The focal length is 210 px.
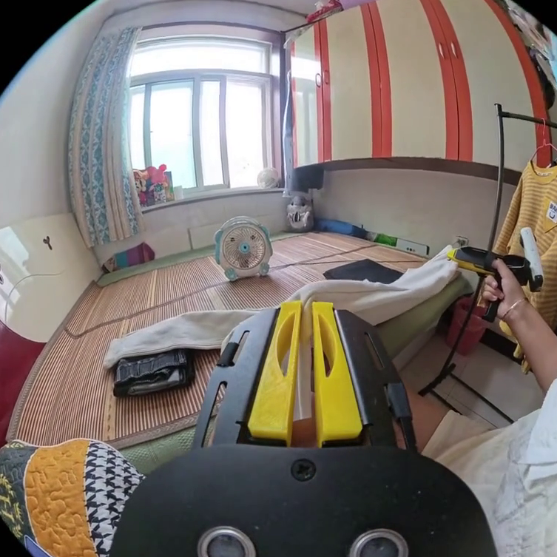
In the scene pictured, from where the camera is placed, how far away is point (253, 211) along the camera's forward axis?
7.328 feet

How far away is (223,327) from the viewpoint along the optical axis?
29.10 inches

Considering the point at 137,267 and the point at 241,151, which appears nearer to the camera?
the point at 137,267

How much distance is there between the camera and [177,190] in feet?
6.171

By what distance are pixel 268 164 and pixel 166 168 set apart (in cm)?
118.9

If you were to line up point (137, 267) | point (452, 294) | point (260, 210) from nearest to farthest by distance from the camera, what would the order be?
point (452, 294) → point (137, 267) → point (260, 210)

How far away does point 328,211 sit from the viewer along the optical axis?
7.769ft

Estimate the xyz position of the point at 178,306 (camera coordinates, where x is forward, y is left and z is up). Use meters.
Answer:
(0.971, 0.497, -0.124)

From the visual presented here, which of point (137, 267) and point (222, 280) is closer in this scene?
point (222, 280)

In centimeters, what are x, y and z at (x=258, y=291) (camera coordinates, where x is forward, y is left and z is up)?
(105.2, 10.1, -6.1)

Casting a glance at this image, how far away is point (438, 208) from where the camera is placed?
1340 millimetres

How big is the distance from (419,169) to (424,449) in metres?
1.869

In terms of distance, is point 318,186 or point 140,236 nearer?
point 140,236

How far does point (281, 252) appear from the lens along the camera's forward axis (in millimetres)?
1633

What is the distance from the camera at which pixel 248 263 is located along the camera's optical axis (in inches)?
46.66

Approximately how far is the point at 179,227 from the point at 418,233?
2197 mm

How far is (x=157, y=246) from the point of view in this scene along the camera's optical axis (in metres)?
1.849

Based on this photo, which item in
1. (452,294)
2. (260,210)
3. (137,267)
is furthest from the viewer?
(260,210)

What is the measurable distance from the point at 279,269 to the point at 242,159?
5.812ft

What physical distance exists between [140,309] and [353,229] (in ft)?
6.207

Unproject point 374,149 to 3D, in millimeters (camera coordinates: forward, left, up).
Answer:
(1167, -598, 891)

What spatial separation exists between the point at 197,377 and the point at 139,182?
2005 mm

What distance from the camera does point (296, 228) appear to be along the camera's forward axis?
228.5cm
